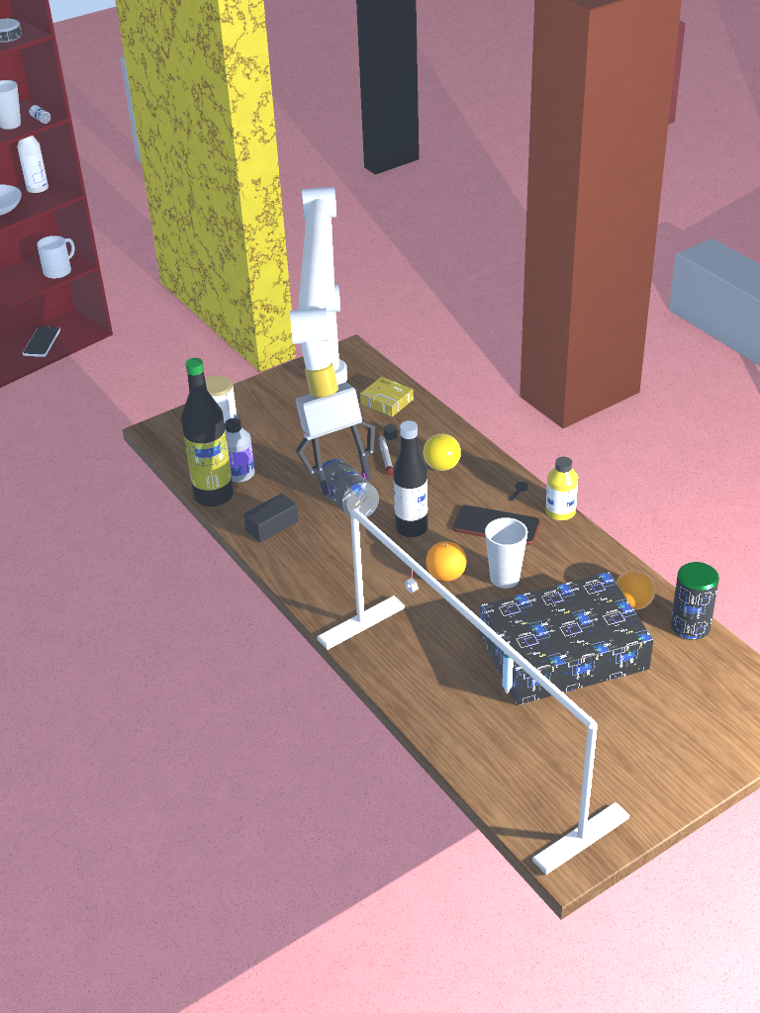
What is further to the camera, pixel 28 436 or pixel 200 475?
pixel 28 436

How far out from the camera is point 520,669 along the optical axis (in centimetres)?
214.4

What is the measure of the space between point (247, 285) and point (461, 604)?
2.15m

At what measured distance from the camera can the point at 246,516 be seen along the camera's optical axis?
2.49 metres

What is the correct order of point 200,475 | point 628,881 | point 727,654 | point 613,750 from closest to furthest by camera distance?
1. point 613,750
2. point 727,654
3. point 200,475
4. point 628,881

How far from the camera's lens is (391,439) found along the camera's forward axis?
2715 millimetres

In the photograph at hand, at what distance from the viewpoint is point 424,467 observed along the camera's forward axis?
241.2 centimetres

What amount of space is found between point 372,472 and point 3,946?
45.93 inches

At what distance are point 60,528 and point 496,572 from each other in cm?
162.0

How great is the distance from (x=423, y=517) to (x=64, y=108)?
199.5 cm

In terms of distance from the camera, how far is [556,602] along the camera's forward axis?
2.25 m

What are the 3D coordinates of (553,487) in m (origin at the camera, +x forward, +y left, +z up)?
(2.472, -0.313, 0.035)

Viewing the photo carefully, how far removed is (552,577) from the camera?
2401 millimetres

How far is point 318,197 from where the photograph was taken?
8.150 feet

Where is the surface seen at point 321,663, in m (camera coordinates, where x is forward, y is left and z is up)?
(3.204, 0.137, -0.366)

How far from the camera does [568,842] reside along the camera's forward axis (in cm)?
196.5

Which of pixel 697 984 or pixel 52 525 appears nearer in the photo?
pixel 697 984

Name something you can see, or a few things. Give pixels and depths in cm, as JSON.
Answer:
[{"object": "can", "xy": [694, 600], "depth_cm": 221.3}, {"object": "jar", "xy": [349, 488], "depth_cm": 231.1}]
